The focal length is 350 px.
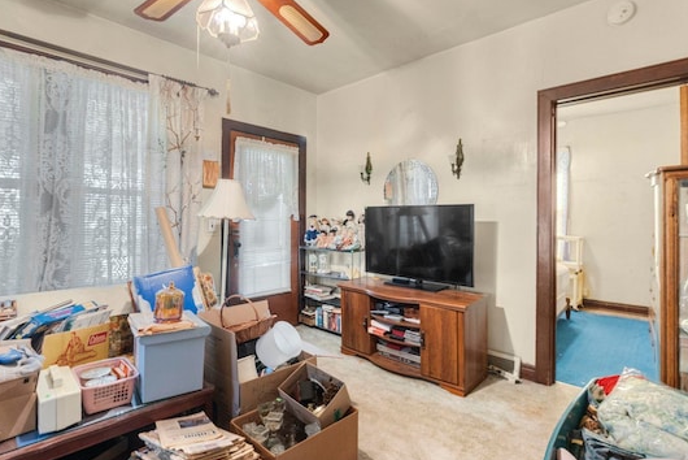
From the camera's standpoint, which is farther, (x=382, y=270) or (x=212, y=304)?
(x=382, y=270)

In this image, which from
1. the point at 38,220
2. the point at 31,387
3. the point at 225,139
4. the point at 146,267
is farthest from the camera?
the point at 225,139

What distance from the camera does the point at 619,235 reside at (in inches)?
180

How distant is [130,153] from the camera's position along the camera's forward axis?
106 inches

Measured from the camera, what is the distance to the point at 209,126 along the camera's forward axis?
3.19m

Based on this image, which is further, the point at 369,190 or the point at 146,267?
the point at 369,190

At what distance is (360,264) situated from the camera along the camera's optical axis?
3686 mm

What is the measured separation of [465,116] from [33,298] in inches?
134

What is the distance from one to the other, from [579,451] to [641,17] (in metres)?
2.59

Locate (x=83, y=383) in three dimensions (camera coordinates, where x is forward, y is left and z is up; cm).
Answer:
(137, 97, -57)

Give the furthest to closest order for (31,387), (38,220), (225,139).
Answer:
1. (225,139)
2. (38,220)
3. (31,387)

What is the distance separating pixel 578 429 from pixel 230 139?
10.7ft

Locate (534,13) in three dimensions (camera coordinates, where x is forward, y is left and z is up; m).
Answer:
(2.42, -1.37, 1.55)

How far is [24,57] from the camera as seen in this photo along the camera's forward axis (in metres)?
2.29

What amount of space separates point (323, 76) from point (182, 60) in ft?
4.29

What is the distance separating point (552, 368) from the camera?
253 centimetres

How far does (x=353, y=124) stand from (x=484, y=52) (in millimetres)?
1486

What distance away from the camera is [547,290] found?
98.5 inches

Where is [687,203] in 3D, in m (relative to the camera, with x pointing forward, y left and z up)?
(1.78, -1.83, 0.14)

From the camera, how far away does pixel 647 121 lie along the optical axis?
14.0 ft

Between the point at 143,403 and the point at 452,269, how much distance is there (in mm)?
2125

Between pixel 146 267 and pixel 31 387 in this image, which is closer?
pixel 31 387

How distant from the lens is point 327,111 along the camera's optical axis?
4.05m
